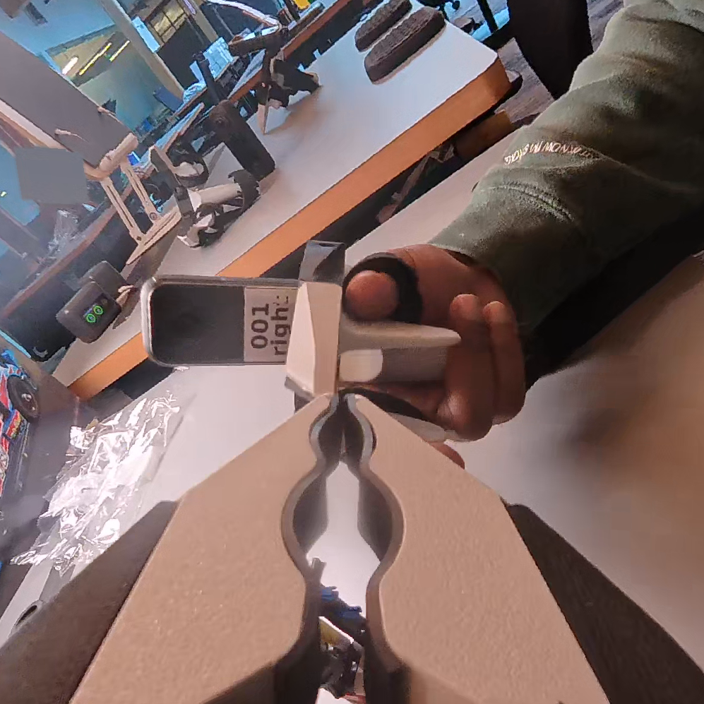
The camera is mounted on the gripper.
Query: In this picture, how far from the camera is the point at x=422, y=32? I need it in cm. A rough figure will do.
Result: I'd estimate 89 cm.
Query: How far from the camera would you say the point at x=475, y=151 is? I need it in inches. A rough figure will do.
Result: Around 28 in.
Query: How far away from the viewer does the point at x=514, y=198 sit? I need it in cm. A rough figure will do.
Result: Around 32 cm.
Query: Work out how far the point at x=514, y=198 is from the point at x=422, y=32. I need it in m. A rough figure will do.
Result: They're about 0.67 m apart.
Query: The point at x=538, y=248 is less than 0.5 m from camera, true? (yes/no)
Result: yes
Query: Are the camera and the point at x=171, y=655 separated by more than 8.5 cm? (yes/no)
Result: no
